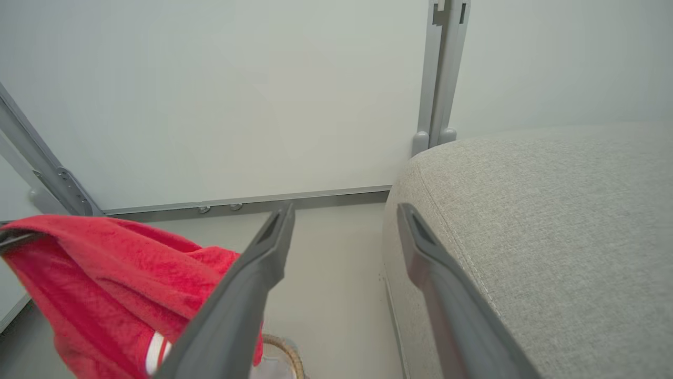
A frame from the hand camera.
Give the pixel coordinates of the lifted garment.
(105,273)
What's the camera depth reading for the spot at pixel (462,51)? Answer in centimetres.
55.0 centimetres
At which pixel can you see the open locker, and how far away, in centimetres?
The camera can't see the open locker from here.
